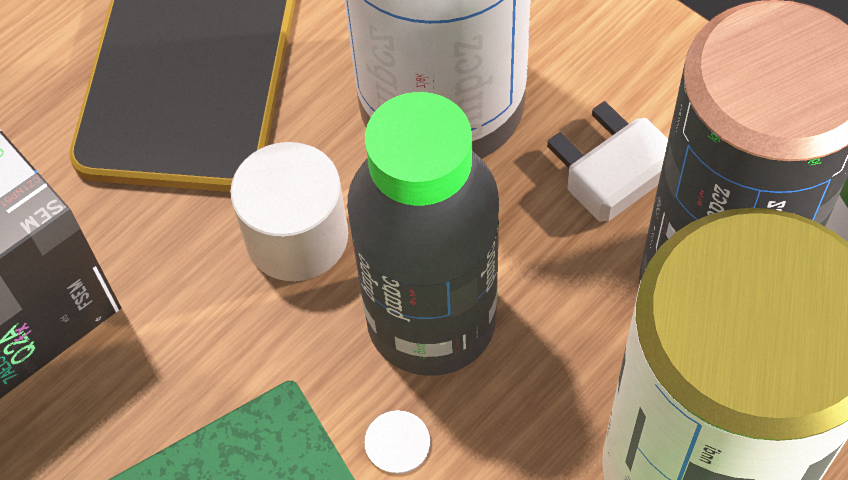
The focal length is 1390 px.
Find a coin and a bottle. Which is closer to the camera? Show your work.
Coin: at (397, 442), depth ≈ 46.9 cm
Bottle: at (425, 236), depth ≈ 40.4 cm
Comparison: 40.4 < 46.9
Closer: bottle
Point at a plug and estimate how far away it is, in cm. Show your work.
Pixel: (613, 163)
Endpoints: (567, 188), (653, 126)
Size in the image = √((653 − 567)² + (188 − 126)²) = 106 px
Actual size ≈ 3.9 cm
Distance from the camera = focal length × actual size ÷ size in the image = 1390 × 3.9 ÷ 106 = 51.1 cm
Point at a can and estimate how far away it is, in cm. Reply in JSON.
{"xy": [757, 119], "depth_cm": 36.9}
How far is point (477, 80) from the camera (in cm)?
47.8
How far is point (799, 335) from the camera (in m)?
0.351
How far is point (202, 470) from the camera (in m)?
0.431
